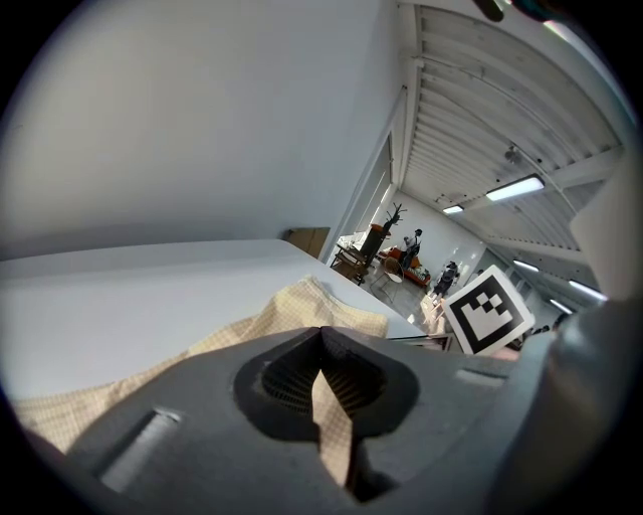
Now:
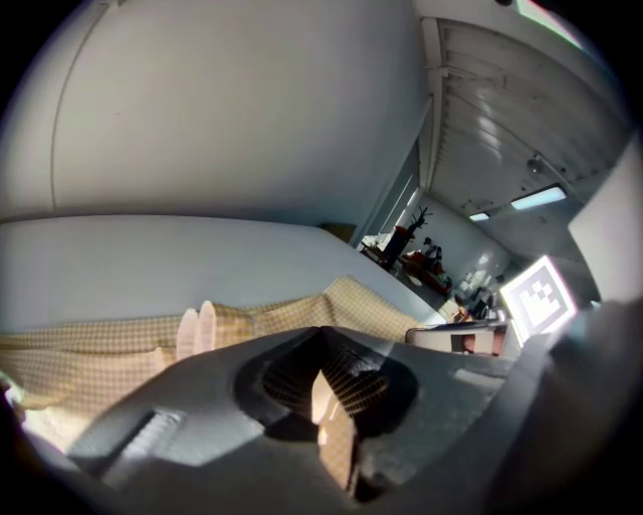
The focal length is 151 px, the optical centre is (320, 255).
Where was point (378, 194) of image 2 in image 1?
[351, 193]
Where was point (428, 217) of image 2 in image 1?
[403, 213]
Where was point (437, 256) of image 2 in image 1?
[415, 250]
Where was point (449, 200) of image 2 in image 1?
[422, 195]
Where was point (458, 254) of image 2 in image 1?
[434, 247]
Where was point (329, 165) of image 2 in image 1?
[288, 161]
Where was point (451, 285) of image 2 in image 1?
[429, 277]
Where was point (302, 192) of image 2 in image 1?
[256, 196]
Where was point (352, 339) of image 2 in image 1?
on the gripper
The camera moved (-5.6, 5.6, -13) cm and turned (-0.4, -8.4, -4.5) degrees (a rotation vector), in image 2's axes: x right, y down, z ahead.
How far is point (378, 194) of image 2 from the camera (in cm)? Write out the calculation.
In image 1: (351, 193)
Lens distortion: small
Without the rotation = (351, 193) rotated by (0.4, 8.4, 4.5) degrees = (380, 193)
Shift in x = 380 - 378 = 2 px, too small to triangulate
Depth by eye ≈ 138.2 cm
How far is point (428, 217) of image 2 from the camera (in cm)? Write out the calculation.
In image 1: (403, 213)
Lens distortion: too large to triangulate
Depth by eye ≈ 412.9 cm
